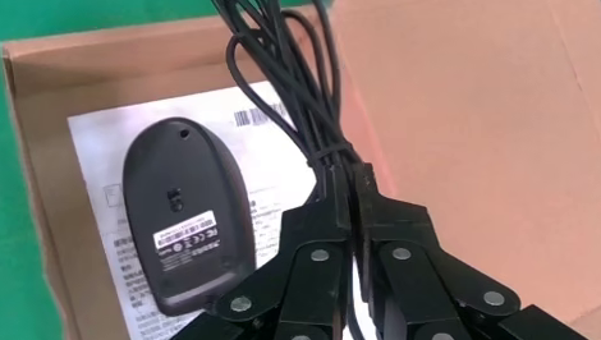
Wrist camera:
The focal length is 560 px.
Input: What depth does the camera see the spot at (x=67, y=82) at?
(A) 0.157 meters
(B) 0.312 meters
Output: B
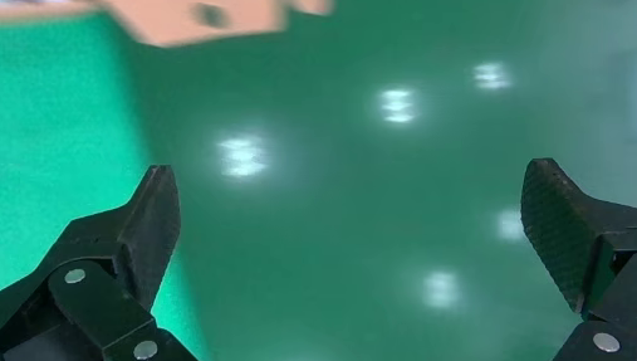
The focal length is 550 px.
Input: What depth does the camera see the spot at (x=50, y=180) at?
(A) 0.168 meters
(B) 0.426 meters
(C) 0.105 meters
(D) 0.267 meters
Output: B
